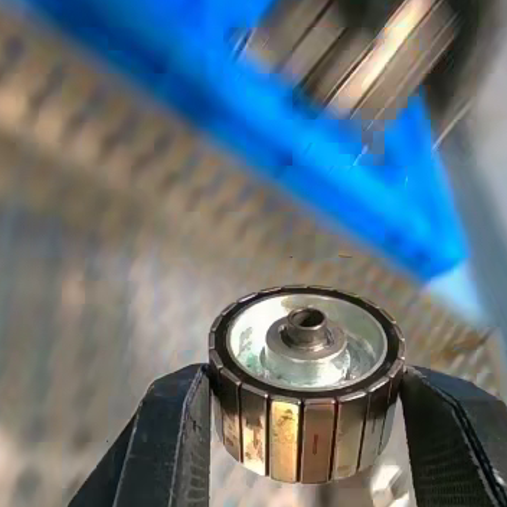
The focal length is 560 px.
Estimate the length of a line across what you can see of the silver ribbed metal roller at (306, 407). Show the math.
Physical size ~ 4.0 cm
Opposite edges: (306, 287), (306, 483)
Apparent size = 483 - 287 = 196 px
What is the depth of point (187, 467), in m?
0.073
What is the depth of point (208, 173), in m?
0.242
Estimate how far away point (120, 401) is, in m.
0.186
